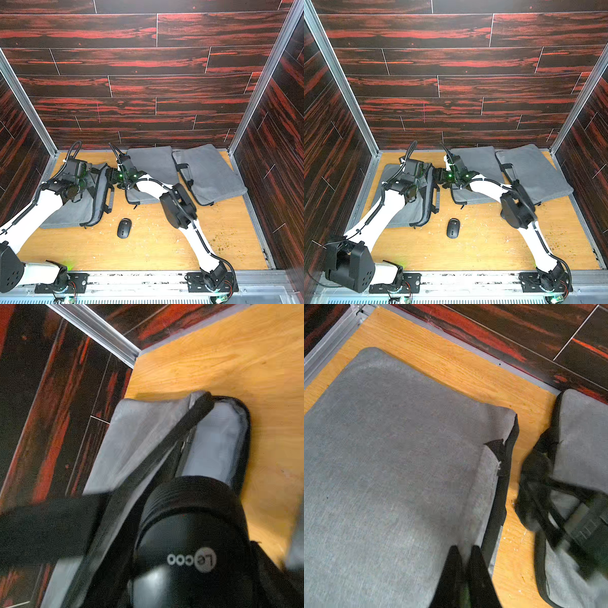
From the lens, the black mouse at (190, 535) is about 69 mm away.
Measured from the camera, the spot at pixel (71, 381) is 475 mm away.
Of the spot at pixel (293, 354) and the spot at pixel (176, 538), the one farther from the camera is the spot at pixel (293, 354).
Along the optical axis, the spot at pixel (204, 382) lies beyond the spot at pixel (155, 552) by 163 mm.
In camera coordinates, the spot at pixel (294, 485) has a depth of 120 mm.
